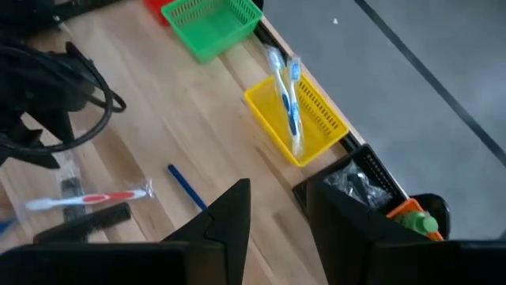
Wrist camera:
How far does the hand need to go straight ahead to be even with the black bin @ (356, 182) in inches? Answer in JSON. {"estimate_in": 10.4}
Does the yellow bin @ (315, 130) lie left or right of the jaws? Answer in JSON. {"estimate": "right"}
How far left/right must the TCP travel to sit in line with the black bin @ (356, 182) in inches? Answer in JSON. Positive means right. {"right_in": 5.8}
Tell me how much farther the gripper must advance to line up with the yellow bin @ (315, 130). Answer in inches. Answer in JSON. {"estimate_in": 13.9}
